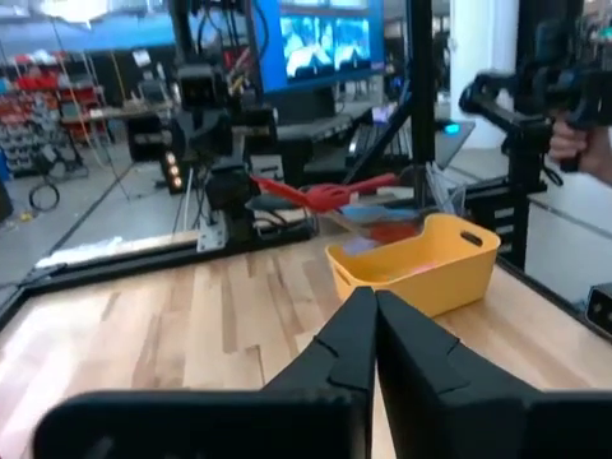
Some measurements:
Looking through the camera, the surface at [102, 102] is about 424 centimeters away.
Out of the surface at [143, 52] and the surface at [411, 236], closest to the camera is the surface at [411, 236].
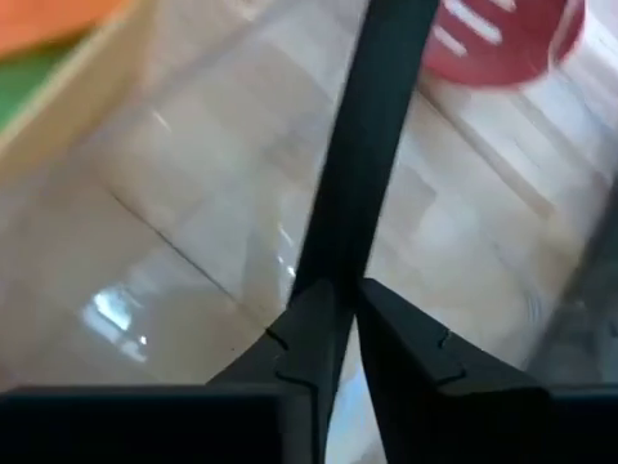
Looking through the camera, the surface at [452, 271] is about 20 centimeters away.
Out of the surface at [439, 132] and the surface at [49, 56], closest to the camera is the surface at [49, 56].
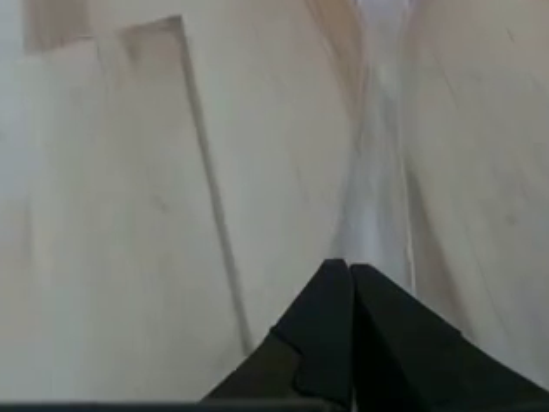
Looking through the camera, the surface at [30, 167] is about 14 centimeters away.
Out of the surface at [542, 40] and the surface at [216, 341], closest to the camera is the surface at [216, 341].
